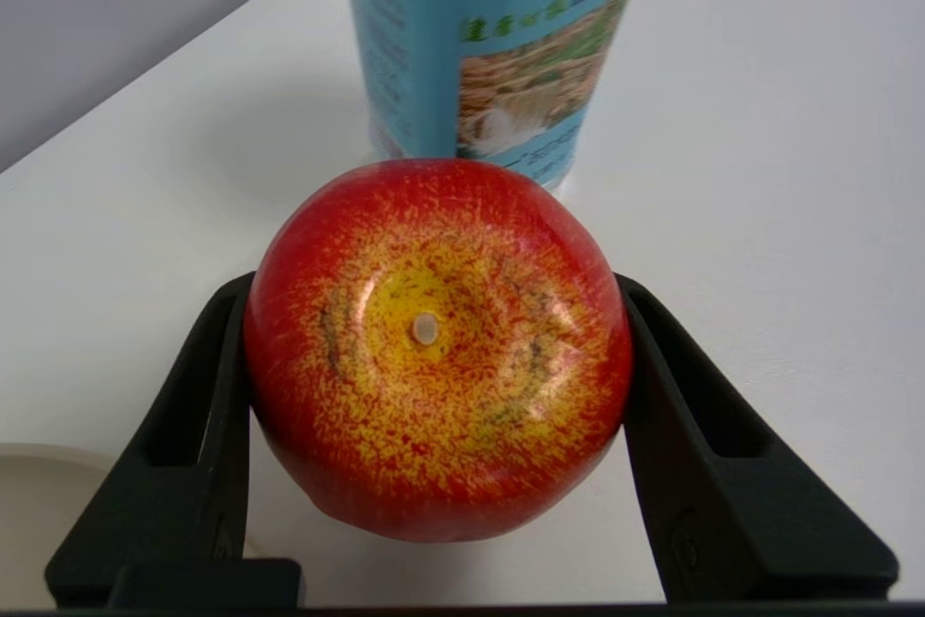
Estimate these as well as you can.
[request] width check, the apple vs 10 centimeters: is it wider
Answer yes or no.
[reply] No
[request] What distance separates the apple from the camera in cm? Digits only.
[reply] 8.7
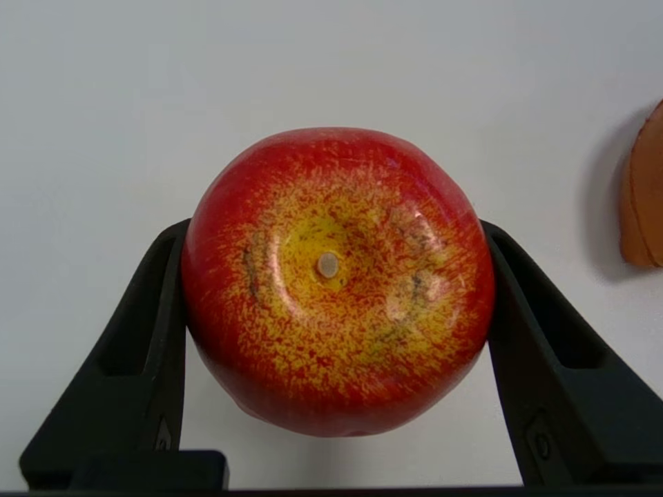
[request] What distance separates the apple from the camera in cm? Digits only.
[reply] 8.6
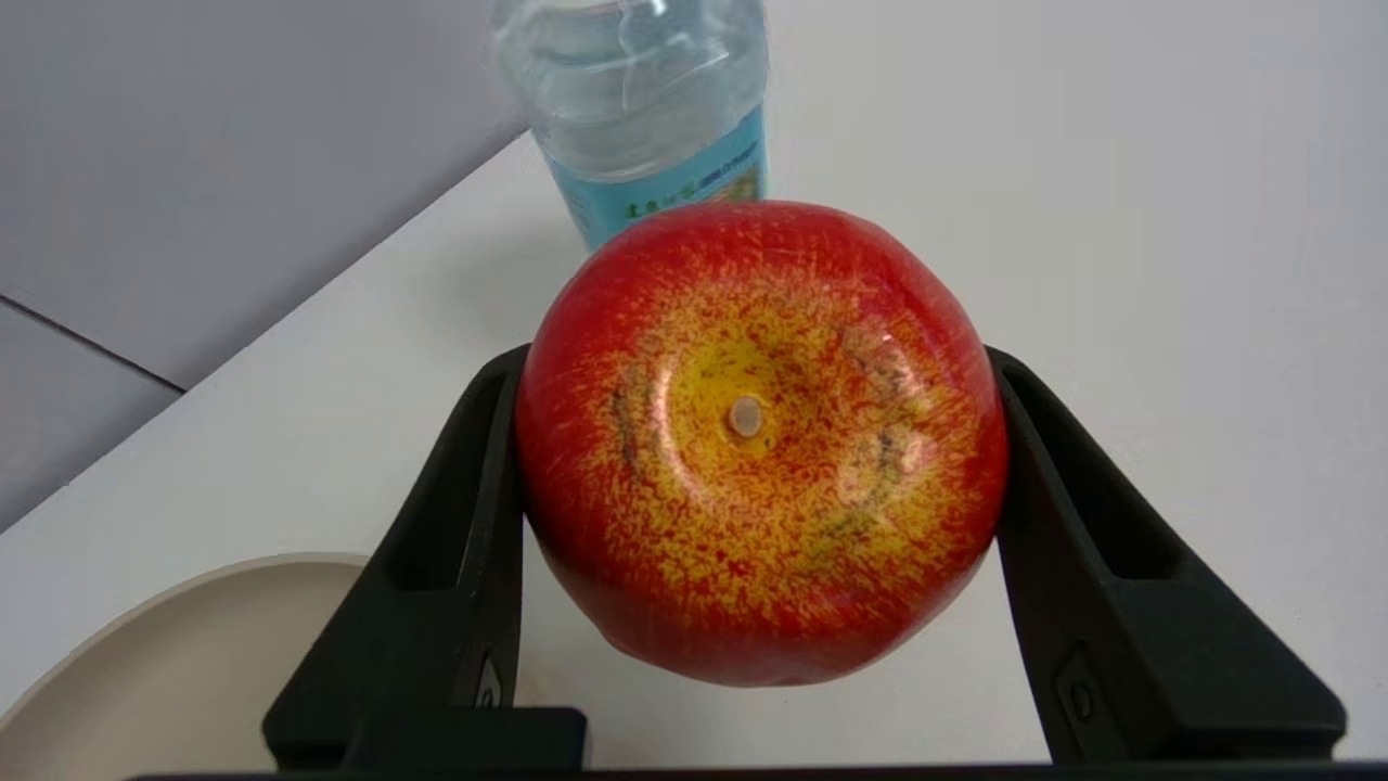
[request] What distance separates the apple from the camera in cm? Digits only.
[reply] 8.6
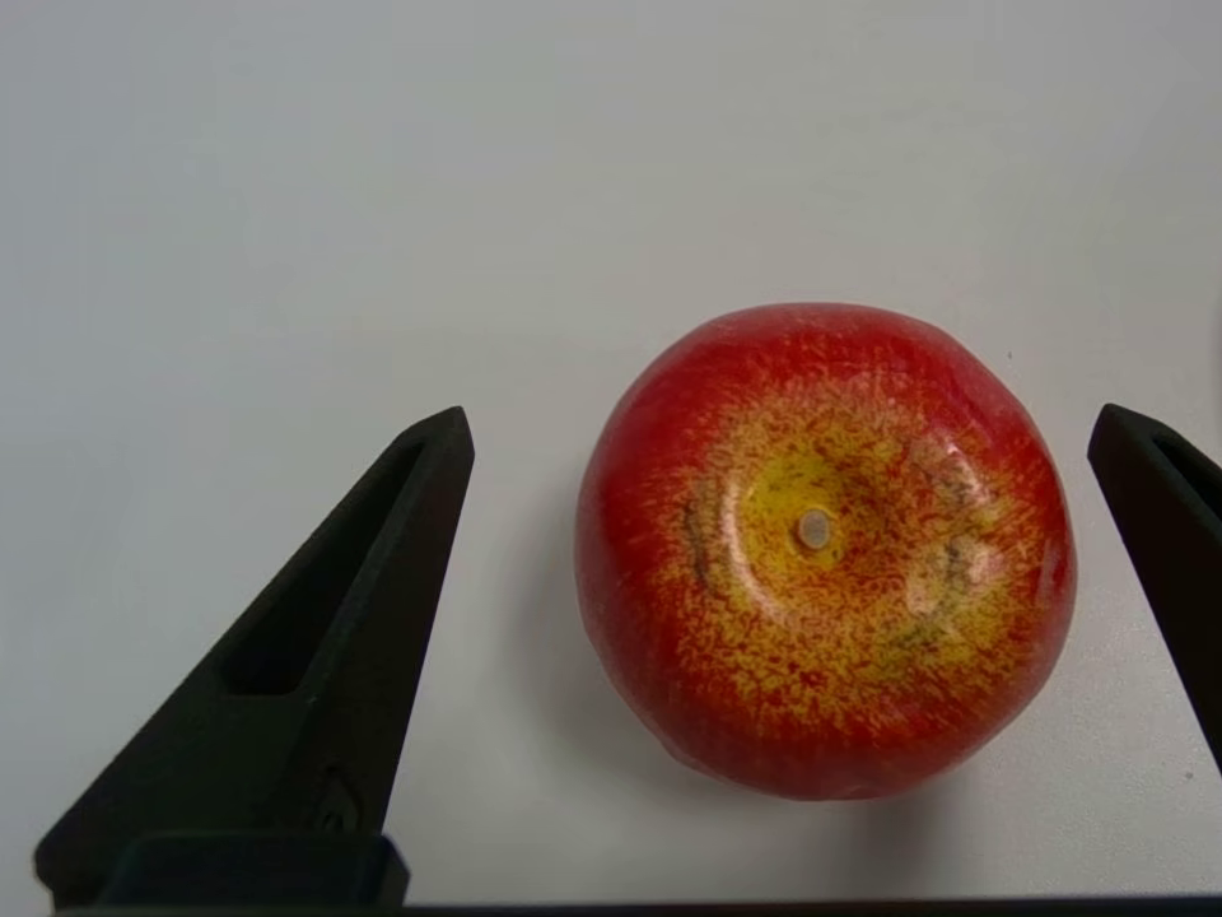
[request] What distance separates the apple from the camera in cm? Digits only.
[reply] 10.1
